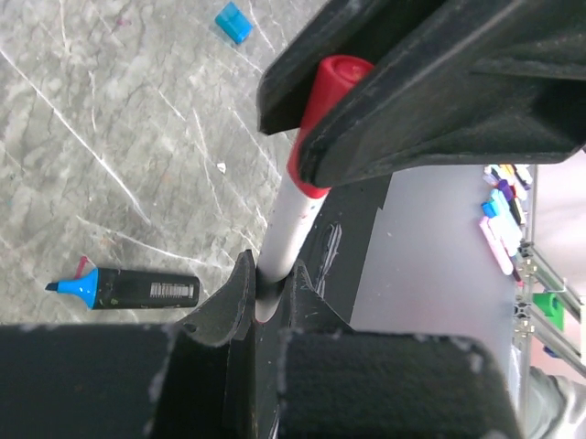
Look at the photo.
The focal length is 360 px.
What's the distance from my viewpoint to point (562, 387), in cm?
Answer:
83.8
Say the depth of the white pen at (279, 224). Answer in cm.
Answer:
9.9
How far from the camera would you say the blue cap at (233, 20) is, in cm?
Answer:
33.5
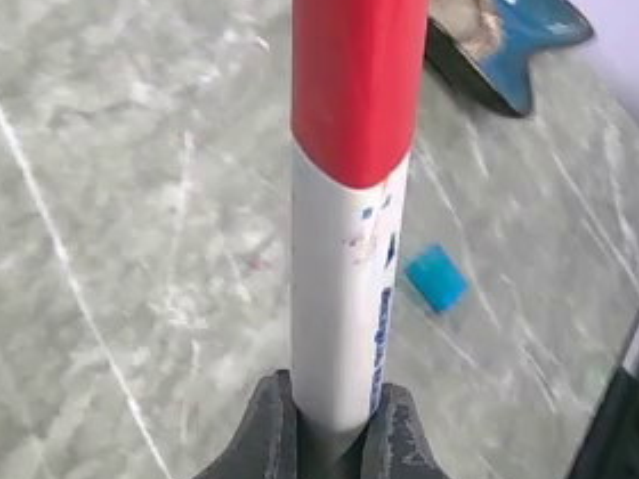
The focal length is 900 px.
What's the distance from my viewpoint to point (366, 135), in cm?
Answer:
8.9
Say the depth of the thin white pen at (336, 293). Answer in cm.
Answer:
10.6
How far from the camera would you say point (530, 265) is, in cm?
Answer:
52.9
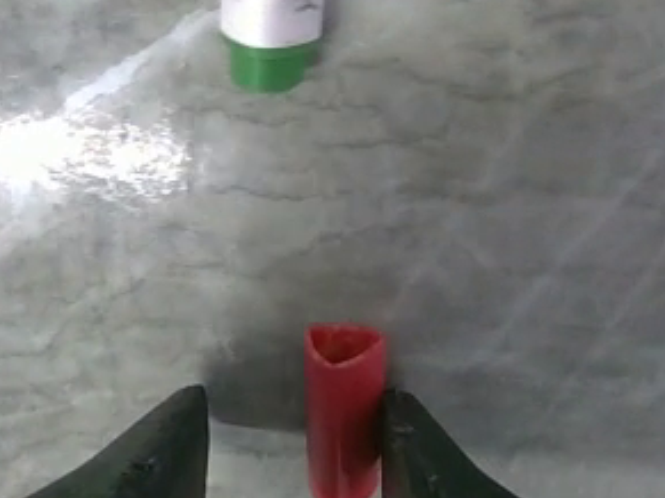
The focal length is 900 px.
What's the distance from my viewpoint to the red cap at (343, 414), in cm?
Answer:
14.3
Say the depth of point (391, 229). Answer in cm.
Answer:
13.5
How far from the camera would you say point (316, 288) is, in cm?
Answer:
14.1
